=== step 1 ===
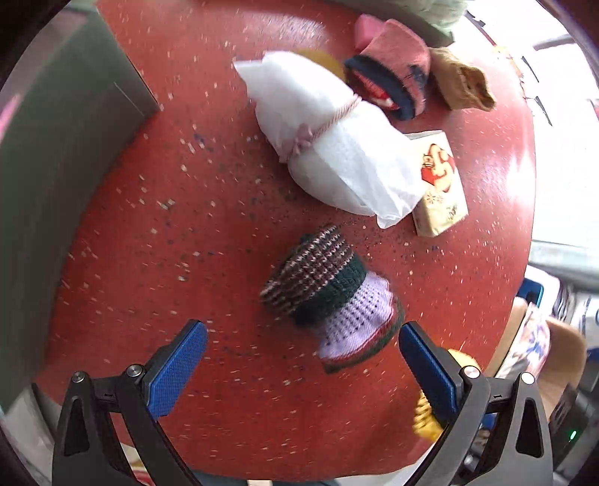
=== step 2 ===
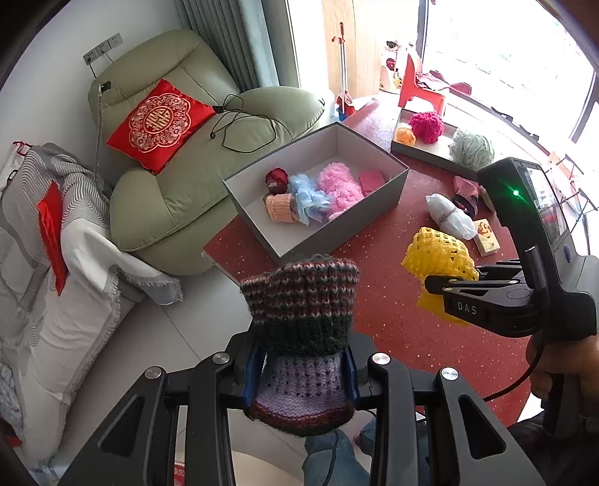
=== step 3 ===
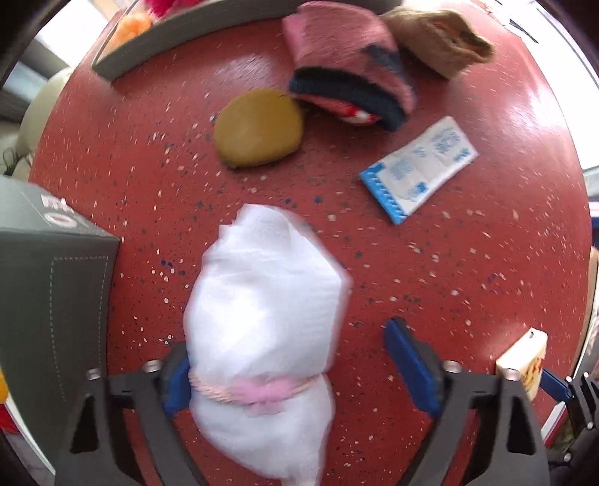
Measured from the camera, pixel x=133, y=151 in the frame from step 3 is 11.9 centimetres away.
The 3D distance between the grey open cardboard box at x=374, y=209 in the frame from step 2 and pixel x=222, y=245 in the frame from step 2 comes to 30.3 centimetres.
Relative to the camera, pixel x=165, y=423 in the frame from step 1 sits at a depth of 14.0 centimetres.
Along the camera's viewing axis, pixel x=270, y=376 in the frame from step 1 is 15.6 centimetres out.
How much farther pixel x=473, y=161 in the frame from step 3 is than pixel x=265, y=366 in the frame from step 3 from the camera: 4.2 centimetres.
